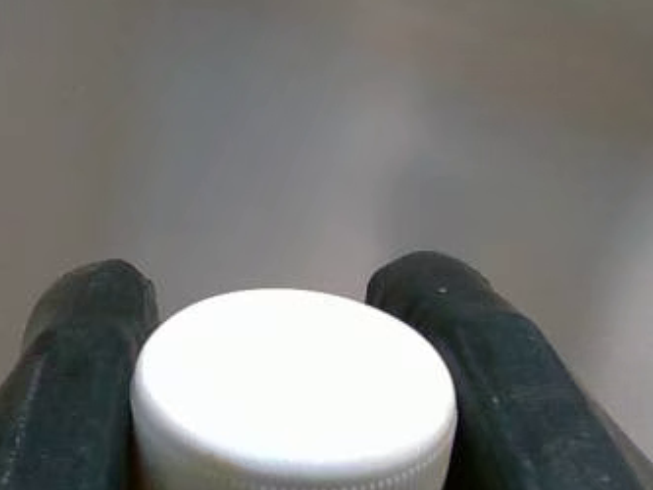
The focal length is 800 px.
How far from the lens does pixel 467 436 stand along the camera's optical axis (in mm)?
67

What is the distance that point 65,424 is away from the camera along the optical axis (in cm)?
6.0

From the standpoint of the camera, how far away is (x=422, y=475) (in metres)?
0.06

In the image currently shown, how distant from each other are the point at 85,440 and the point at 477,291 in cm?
4.2

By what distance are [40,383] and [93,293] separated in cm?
1.5

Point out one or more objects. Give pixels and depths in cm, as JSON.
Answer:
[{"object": "white cap", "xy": [297, 410], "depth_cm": 6.3}]

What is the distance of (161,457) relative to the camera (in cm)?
6.1

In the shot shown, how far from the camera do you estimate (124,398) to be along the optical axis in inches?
2.56

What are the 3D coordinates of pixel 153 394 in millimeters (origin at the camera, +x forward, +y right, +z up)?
(63, -14, -12)

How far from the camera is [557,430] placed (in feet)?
0.21

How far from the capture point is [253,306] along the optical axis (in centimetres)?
7.5

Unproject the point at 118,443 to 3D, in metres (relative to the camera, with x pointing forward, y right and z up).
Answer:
(0.062, -0.016, -0.016)

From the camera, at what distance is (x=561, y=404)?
0.07 meters

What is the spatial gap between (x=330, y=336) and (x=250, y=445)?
0.01 meters

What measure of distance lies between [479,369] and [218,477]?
0.080ft
